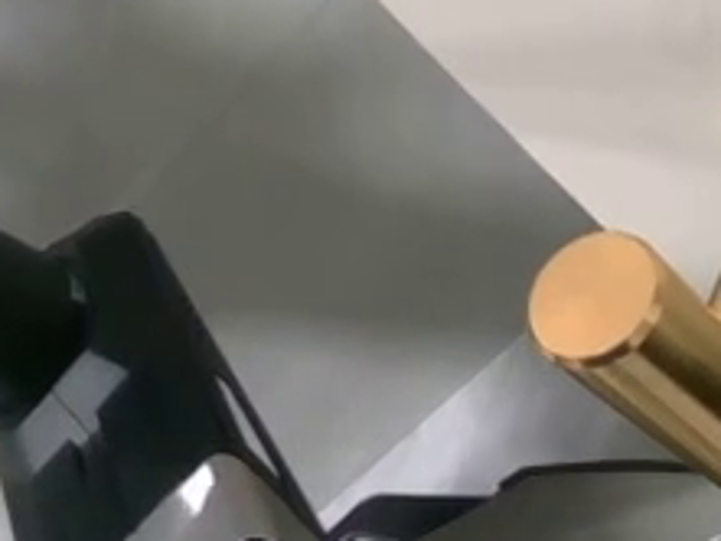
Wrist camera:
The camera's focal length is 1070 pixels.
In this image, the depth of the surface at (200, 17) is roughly 71cm.
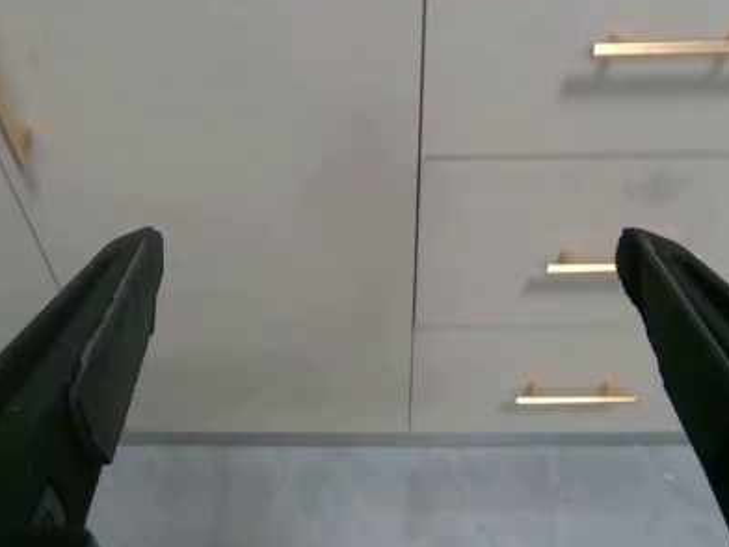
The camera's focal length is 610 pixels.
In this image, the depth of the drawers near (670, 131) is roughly 52cm.
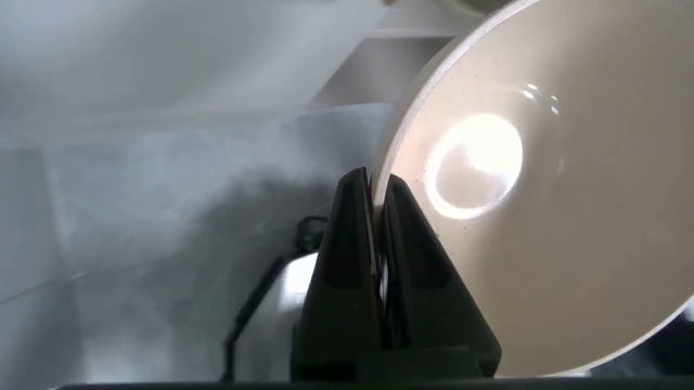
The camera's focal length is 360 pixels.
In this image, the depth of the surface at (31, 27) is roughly 22cm.
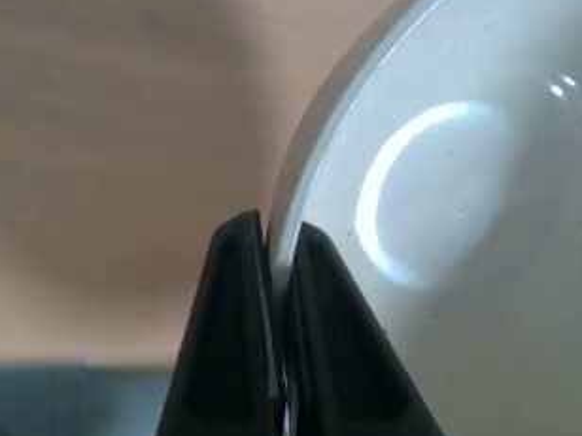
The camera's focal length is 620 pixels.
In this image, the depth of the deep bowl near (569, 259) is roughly 17cm.
